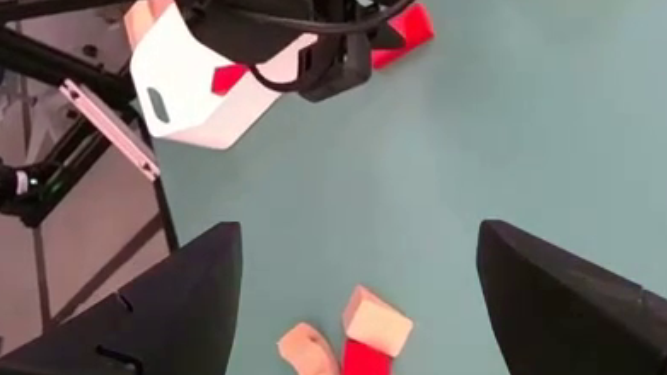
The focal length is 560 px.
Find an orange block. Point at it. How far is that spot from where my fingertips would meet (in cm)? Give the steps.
Where the fingertips would meet: at (374, 250), depth ≈ 10.9 cm
Orange block: at (379, 328), depth ≈ 40.7 cm
Ahead = object depth - fingertip depth = 40.7 - 10.9 = 29.8 cm
Right of the fingertips ≈ 3.3 cm
Down from the fingertips ≈ 10.8 cm
Straight-line distance = √(ahead² + right² + down²) = √(29.8² + 3.3² + 10.8²) = 31.9 cm
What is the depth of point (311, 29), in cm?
29.8
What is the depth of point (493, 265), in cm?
9.9
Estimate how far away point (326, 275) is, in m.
0.472
